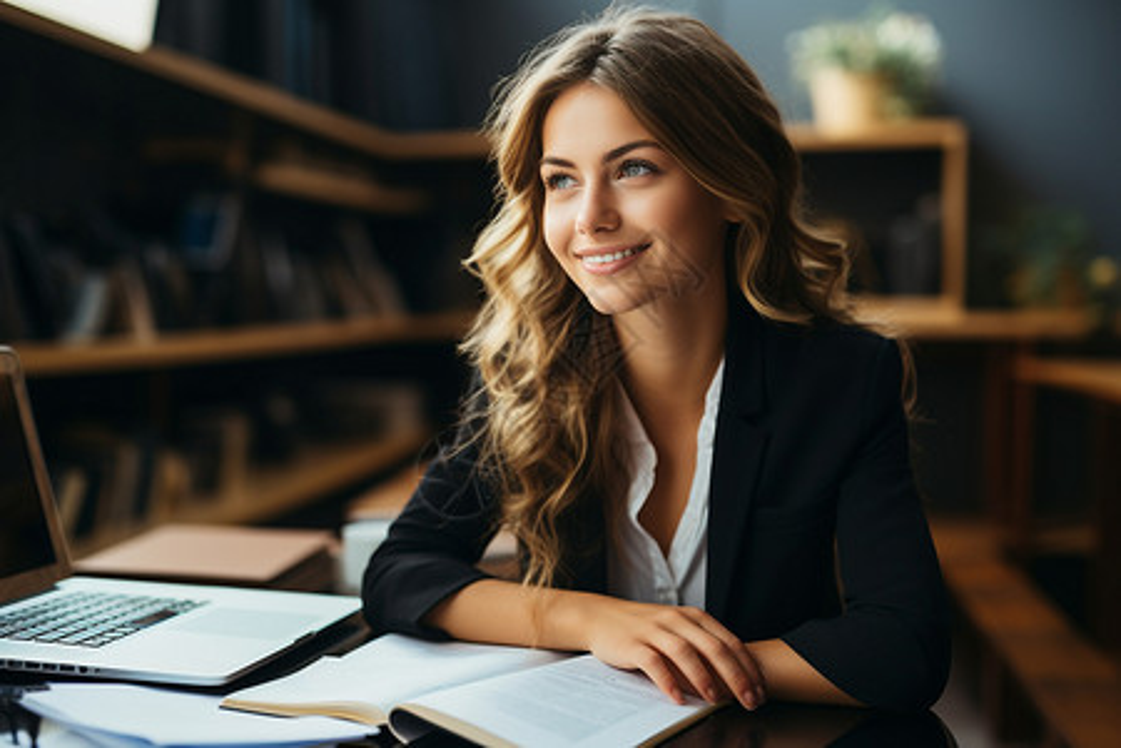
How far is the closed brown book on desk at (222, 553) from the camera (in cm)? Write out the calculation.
Opposite edges: (74, 561), (337, 574)
Physical size ≈ 32.5 cm
Size in the image = √((337 − 74)² + (574 − 561)²) = 263 px
Focal length ≈ 1070 px
Distance = focal length × physical size ÷ size in the image = 1070 × 32.5 ÷ 263 = 132.2 cm
